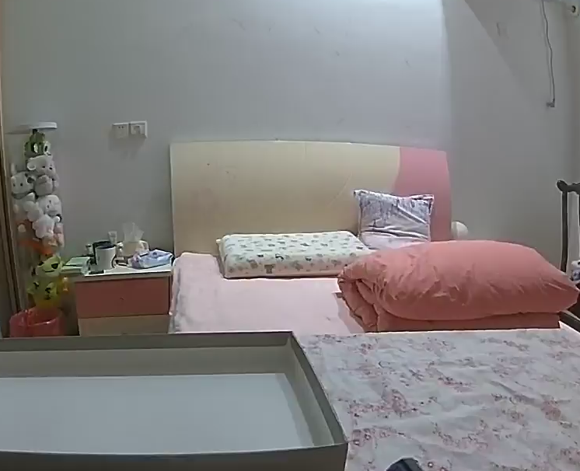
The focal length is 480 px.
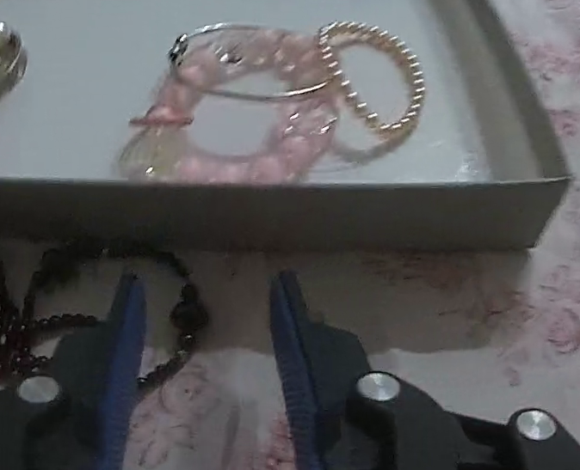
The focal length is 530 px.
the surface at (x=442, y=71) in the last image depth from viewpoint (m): 0.22
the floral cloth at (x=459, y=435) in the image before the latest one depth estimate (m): 0.34
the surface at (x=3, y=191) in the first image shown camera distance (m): 2.05
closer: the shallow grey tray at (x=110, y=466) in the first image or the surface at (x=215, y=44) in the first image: shallow grey tray at (x=110, y=466) in the first image
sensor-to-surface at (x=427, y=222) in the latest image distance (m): 0.15
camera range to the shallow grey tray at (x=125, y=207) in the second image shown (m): 0.14
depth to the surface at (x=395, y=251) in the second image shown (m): 0.16
